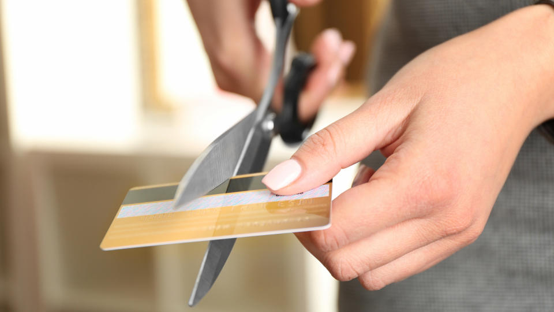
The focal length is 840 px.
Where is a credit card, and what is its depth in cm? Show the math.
Position in the image: (216, 214)
Opposite edges: (112, 223), (330, 204)
Size in pixels = sqrt((330 - 112)^2 + (223 - 204)^2) = 219 px
Actual size: about 8.0 cm
Distance = focal length * actual size / size in pixels = 840 * 8.0 / 219 = 30.7 cm
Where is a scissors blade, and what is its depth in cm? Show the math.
Position in the image: (227, 245)
Opposite edges: (192, 305), (270, 113)
Size in pixels = sqrt((270 - 192)^2 + (305 - 113)^2) = 207 px
Actual size: about 8.0 cm
Distance = focal length * actual size / size in pixels = 840 * 8.0 / 207 = 32.5 cm
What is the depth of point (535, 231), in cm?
41.2
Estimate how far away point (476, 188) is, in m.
0.315
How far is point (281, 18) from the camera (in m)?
0.442
